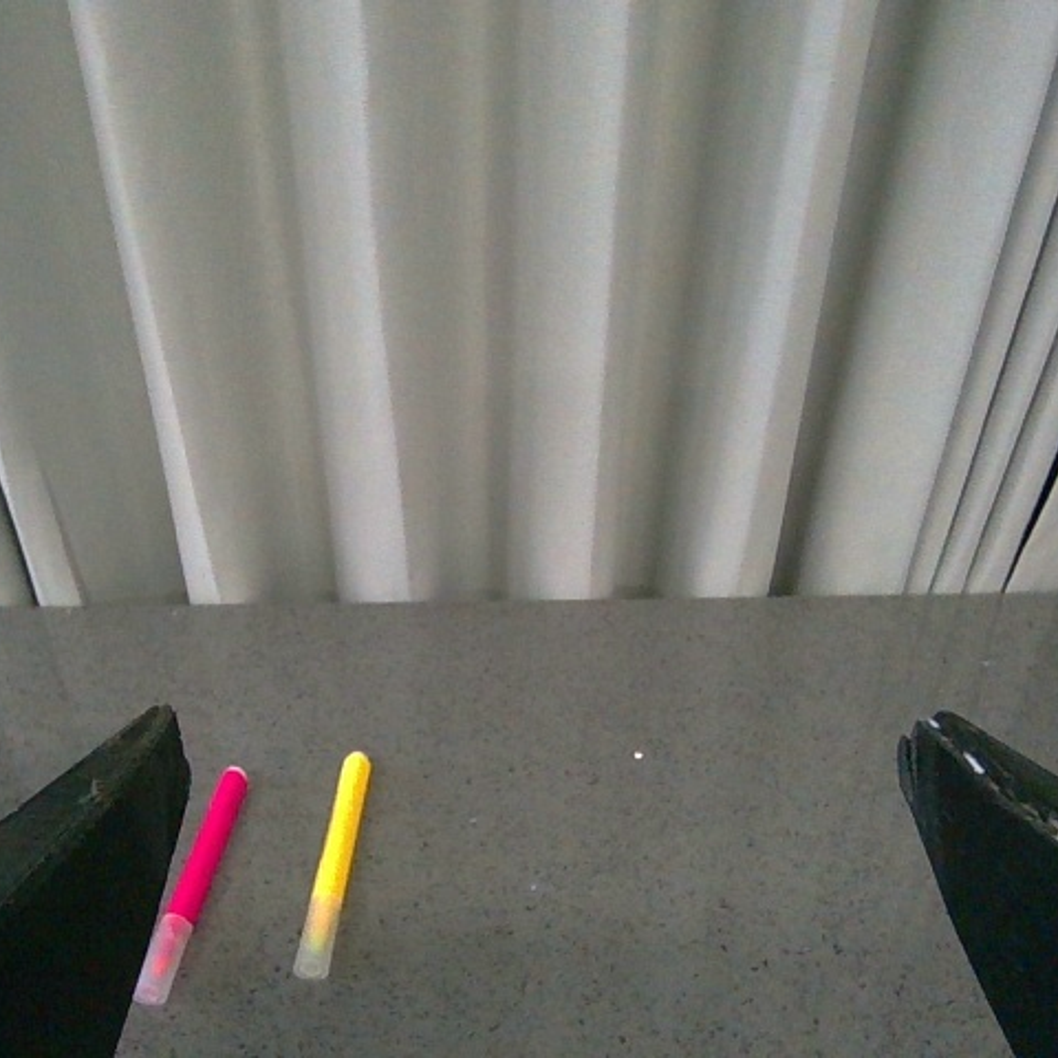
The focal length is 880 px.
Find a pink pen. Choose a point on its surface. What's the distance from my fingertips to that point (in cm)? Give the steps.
Where the fingertips would meet: pixel (528, 737), depth ≈ 10.0 cm
Pink pen: pixel (190, 891), depth ≈ 41.4 cm
Ahead = object depth - fingertip depth = 41.4 - 10.0 = 31.4 cm
Right of the fingertips ≈ -13.5 cm
Down from the fingertips ≈ 14.4 cm
Total distance = sqrt(ahead^2 + right^2 + down^2) = sqrt(31.4^2 + (-13.5)^2 + 14.4^2) = 37.1 cm
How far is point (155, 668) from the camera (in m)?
0.595
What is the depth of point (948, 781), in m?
0.091
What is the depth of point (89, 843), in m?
0.078
